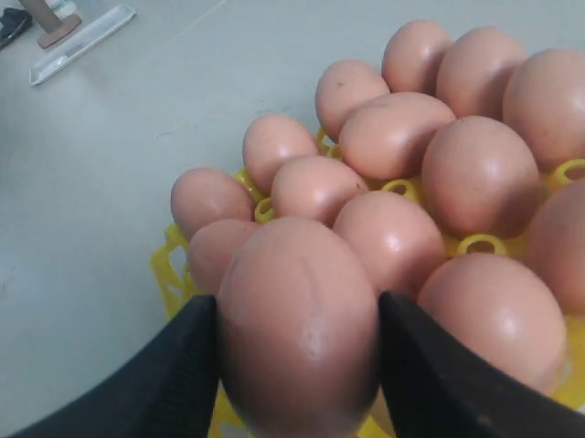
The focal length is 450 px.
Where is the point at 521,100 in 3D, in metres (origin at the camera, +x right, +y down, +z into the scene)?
(0.091, -0.040, 0.179)

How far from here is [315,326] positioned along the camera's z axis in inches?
3.77

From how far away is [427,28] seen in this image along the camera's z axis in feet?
0.802

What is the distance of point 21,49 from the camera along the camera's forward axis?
1250 mm

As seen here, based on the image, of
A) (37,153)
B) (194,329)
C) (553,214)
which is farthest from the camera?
(37,153)

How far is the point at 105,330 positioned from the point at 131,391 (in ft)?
0.825

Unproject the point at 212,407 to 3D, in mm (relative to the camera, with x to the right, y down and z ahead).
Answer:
(-19, 50, 110)

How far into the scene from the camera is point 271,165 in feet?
0.777

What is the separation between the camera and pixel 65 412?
6.9 cm

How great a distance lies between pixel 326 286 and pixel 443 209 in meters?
0.089

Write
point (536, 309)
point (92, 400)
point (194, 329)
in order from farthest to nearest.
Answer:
point (536, 309) → point (194, 329) → point (92, 400)

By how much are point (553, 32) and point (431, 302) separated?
26.3cm

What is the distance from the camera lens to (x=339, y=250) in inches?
4.34

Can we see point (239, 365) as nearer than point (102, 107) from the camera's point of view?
Yes

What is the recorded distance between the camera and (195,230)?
0.756 ft

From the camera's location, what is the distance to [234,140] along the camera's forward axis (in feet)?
1.302

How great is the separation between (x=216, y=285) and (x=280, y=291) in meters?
0.095

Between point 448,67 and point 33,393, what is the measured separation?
0.313 m

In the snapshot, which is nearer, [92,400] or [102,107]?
[92,400]

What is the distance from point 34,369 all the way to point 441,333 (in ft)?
1.011

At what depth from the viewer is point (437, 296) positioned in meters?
0.130

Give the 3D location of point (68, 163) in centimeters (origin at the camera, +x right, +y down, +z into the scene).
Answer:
(-26.3, -4.4, 53.4)

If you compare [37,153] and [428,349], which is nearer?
[428,349]
